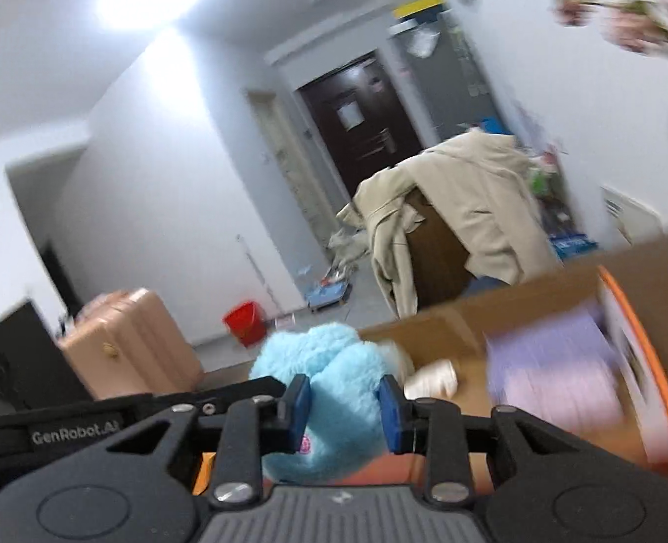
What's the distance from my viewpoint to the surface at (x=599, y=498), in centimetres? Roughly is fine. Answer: About 4 cm
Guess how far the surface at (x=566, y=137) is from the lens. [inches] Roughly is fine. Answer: About 51 in
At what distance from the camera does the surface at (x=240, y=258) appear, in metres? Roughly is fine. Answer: About 2.96 m
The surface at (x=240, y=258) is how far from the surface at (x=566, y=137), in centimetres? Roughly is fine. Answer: About 248 cm
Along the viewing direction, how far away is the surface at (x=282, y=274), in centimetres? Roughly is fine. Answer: About 293 cm
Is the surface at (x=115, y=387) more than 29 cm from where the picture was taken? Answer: Yes
